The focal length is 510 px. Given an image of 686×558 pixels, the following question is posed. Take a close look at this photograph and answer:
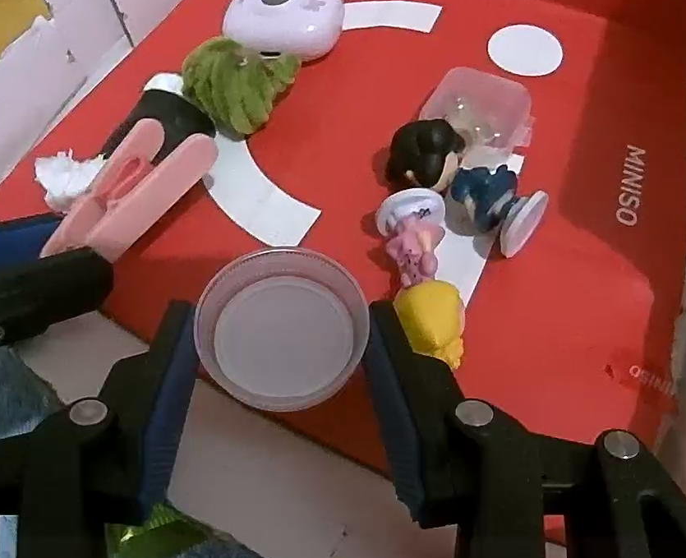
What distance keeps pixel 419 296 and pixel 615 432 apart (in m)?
0.059

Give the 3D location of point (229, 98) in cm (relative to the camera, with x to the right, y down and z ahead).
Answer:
(-3.8, -6.0, 16.0)

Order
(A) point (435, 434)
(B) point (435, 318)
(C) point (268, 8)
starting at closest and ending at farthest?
1. (A) point (435, 434)
2. (B) point (435, 318)
3. (C) point (268, 8)

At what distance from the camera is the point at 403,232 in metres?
0.136

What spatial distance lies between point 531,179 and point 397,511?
10.8cm

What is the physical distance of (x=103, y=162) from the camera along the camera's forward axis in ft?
0.492

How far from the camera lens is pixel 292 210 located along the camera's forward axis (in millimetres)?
161

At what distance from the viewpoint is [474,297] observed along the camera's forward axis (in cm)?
13.9

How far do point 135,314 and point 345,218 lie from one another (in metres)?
0.072

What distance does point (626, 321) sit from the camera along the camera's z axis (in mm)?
129

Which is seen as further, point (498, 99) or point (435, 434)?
point (498, 99)

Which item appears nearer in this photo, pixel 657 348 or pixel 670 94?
pixel 657 348

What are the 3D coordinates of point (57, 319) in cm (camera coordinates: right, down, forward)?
(-6.8, 1.2, 10.9)

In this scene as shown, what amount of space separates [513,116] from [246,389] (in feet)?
0.383

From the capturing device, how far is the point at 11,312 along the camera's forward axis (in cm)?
9.5

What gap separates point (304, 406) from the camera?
0.109 metres

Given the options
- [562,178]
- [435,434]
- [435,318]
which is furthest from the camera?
[562,178]

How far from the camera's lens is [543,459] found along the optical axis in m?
0.074

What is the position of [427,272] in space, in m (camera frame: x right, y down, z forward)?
(0.022, -0.001, 0.134)

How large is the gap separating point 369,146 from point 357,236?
36 millimetres

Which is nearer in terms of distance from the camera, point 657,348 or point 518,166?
point 657,348

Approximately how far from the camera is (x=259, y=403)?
0.108 meters

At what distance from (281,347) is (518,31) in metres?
0.164
